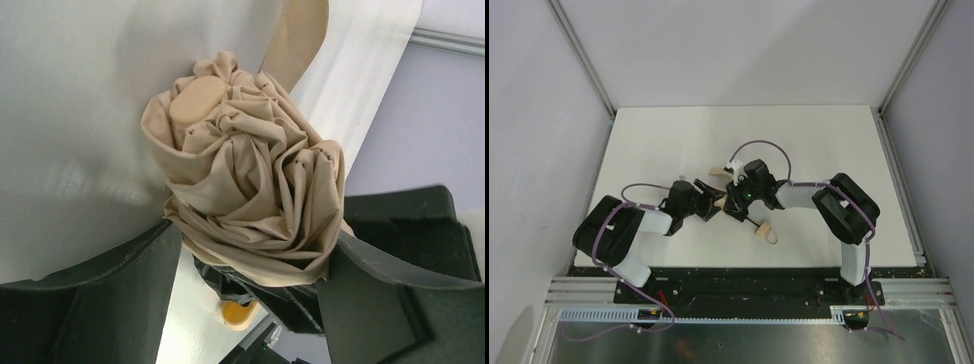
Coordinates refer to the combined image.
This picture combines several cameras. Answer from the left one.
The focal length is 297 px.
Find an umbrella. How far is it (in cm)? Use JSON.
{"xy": [250, 190], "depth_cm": 10.9}
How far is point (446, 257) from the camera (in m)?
0.15
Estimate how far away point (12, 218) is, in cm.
8.1
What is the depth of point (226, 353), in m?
0.37
